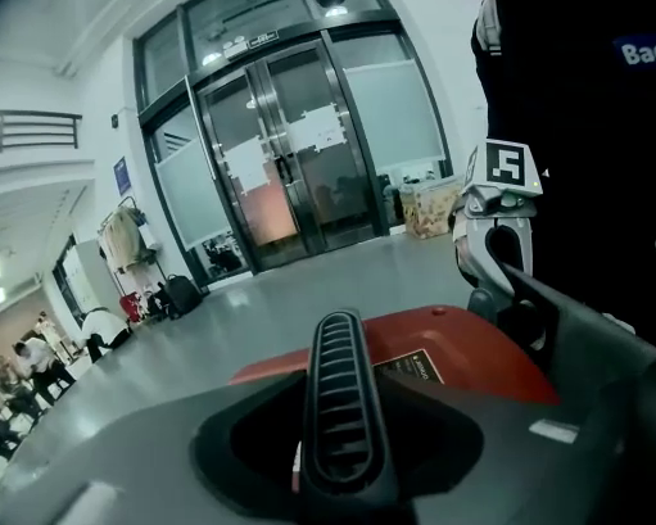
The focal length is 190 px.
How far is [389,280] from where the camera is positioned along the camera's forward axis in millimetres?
1192

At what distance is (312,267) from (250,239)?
3.154 ft

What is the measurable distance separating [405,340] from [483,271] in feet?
0.512

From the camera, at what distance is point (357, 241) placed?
228.9cm

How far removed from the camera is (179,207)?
7.383 ft

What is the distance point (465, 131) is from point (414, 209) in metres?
1.053

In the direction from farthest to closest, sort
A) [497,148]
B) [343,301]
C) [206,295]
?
[206,295], [343,301], [497,148]

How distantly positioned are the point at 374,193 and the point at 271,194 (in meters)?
1.157

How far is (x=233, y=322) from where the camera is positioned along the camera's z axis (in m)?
1.301

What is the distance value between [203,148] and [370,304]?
97.67 inches

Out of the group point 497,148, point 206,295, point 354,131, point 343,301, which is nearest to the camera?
point 497,148

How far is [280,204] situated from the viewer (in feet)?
7.177

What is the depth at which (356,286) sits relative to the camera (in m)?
1.253

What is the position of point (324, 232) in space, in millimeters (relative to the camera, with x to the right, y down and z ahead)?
(-47, -351, 2284)

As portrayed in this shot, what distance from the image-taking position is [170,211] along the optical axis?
7.415ft

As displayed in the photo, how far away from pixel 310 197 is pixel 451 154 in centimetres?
169.3

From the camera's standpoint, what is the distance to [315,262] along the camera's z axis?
6.891 feet

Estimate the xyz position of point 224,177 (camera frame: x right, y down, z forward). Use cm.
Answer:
(-123.8, -102.4, 210.1)

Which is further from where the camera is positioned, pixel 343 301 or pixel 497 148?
pixel 343 301

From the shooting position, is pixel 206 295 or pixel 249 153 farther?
pixel 206 295

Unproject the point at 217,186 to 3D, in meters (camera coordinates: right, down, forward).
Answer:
(-1.292, -0.903, 2.067)

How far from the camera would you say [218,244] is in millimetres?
2448

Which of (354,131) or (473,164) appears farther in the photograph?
(354,131)
